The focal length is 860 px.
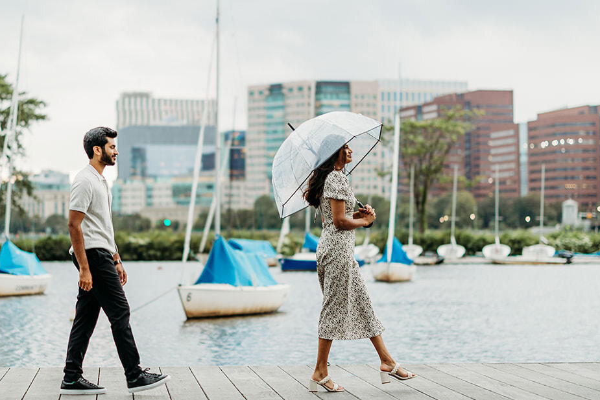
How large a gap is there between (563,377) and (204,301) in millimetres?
14754

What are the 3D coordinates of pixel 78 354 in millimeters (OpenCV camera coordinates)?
(-1502, 1053, 5810)

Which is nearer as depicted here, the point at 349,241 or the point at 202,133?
the point at 349,241

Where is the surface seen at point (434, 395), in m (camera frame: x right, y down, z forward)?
(0.90, 1.32, 6.00)

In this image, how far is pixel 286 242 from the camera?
6185 cm

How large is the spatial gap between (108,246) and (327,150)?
1713mm

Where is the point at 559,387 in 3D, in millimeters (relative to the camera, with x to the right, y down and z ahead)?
(1846, 1332, 6406)

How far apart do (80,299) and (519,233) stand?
215 ft

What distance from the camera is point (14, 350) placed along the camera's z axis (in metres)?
15.7

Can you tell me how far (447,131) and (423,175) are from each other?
3.75 m

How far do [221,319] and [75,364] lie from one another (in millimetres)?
15472

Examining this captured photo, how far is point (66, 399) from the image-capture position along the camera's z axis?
18.4 feet

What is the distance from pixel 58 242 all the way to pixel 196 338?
4291cm

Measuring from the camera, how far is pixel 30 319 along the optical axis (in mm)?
21668

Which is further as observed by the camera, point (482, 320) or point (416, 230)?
point (416, 230)

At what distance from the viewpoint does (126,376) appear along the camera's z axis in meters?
5.89

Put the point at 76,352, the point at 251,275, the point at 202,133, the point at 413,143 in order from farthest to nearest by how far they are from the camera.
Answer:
the point at 413,143
the point at 202,133
the point at 251,275
the point at 76,352

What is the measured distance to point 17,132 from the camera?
53.8 meters

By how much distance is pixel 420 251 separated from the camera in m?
56.3

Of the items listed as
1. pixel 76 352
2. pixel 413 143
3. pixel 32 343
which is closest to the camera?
pixel 76 352

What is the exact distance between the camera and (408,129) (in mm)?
64875

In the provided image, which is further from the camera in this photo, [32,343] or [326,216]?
[32,343]

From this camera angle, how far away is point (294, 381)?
649 centimetres
